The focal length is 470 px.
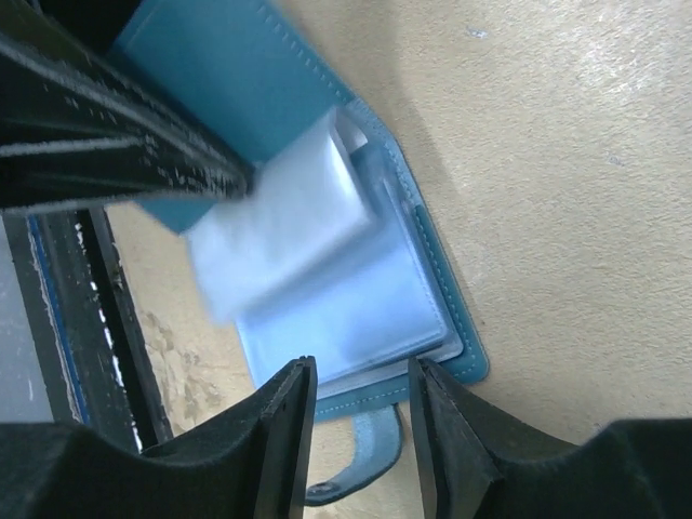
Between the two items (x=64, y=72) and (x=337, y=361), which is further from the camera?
(x=337, y=361)

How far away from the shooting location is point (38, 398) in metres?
0.38

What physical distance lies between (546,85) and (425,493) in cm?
11.1

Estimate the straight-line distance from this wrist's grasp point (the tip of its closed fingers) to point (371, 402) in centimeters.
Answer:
2.9

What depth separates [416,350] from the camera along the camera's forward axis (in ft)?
0.50

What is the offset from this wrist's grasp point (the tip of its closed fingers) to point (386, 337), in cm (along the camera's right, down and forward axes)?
(0.9, -1.1, 1.4)

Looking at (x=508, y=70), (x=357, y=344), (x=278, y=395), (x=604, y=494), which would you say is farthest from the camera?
(x=357, y=344)

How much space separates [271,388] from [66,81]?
3.82 inches

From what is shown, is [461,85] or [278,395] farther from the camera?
[461,85]

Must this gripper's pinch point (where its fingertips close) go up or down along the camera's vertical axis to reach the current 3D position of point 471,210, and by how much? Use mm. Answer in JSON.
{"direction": "up", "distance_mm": 53}

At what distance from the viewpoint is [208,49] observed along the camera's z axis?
14.1cm

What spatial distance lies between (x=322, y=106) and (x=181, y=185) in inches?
2.10

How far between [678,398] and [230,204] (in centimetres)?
15.3

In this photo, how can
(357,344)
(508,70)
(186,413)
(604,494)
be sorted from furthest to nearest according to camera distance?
(186,413), (357,344), (508,70), (604,494)

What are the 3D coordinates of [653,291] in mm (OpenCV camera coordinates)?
(78, 8, 114)

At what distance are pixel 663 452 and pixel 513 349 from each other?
0.11 metres

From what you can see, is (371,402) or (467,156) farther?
(371,402)

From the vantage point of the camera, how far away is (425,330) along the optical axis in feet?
0.49

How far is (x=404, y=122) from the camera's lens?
0.15 metres

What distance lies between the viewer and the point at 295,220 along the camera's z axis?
161 mm

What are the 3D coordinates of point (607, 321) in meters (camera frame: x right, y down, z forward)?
(0.070, 0.017, 0.121)

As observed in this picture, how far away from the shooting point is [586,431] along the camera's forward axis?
127 mm

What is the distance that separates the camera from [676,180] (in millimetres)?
109

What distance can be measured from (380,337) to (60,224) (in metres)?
0.27

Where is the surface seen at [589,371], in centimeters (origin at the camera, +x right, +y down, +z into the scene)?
(6.7, 3.1, 12.5)

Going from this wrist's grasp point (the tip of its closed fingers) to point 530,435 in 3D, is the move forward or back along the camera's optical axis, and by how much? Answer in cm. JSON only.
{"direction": "back", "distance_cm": 6.7}

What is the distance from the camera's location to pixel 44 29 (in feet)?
0.40
